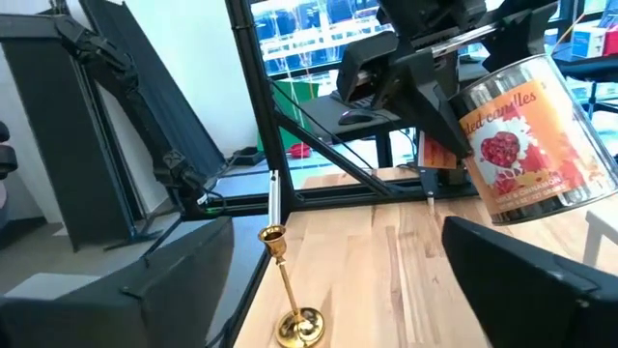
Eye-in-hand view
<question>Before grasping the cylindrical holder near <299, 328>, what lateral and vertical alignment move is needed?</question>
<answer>Left by 1.2 in, down by 11.0 in.</answer>
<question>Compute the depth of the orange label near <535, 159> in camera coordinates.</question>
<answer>7.1 in.</answer>
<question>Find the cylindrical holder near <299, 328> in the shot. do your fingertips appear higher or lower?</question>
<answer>Higher.</answer>
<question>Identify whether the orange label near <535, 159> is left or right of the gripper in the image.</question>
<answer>Right.</answer>
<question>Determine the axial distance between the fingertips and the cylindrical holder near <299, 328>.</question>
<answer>8.6 in.</answer>
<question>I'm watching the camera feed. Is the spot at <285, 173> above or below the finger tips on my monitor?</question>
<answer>Above.</answer>
